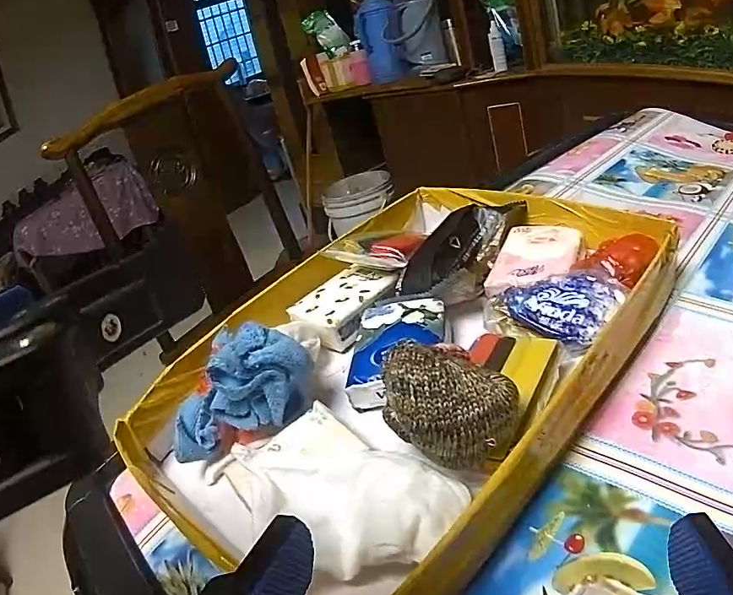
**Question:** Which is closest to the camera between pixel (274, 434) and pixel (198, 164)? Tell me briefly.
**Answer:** Pixel (274, 434) is nearer.

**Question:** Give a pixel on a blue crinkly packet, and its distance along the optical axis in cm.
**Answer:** (555, 305), 26.7 cm

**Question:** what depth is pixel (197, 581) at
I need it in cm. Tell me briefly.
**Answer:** Looks like 22.4 cm.

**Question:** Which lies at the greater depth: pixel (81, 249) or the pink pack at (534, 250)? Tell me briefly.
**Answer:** Pixel (81, 249) is further away.

